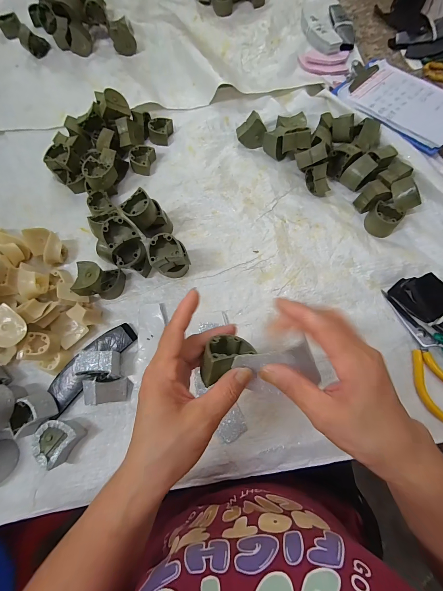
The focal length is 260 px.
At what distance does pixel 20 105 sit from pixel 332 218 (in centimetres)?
65.1

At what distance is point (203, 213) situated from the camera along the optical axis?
17.57 inches

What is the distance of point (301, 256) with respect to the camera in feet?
1.339

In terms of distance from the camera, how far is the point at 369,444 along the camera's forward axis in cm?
18.1

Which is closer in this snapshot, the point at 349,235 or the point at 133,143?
the point at 349,235

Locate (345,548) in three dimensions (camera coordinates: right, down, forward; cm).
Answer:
(8.8, 18.0, 18.5)

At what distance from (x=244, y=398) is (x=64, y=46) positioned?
2.693 feet

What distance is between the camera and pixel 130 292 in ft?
1.348

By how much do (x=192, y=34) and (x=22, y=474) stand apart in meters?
0.864

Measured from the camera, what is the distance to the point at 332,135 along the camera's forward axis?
44.3 centimetres

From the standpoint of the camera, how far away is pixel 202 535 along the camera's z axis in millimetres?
213

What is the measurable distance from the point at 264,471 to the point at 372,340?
23.1 cm

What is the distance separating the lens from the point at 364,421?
0.179 meters

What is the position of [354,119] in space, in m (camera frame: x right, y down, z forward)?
(0.235, -0.310, 0.456)

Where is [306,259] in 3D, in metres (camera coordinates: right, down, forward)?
(0.134, -0.057, 0.408)

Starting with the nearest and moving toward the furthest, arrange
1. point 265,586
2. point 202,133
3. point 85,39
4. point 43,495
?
point 265,586
point 43,495
point 202,133
point 85,39

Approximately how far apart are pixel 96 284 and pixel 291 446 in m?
0.341

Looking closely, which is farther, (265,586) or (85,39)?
(85,39)

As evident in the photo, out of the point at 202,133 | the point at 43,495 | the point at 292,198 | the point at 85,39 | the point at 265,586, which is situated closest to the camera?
the point at 265,586

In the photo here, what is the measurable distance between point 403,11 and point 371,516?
96.9 centimetres

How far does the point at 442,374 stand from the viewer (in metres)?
0.339

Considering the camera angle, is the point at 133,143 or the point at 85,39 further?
the point at 85,39

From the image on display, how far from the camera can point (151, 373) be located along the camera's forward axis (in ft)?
0.662
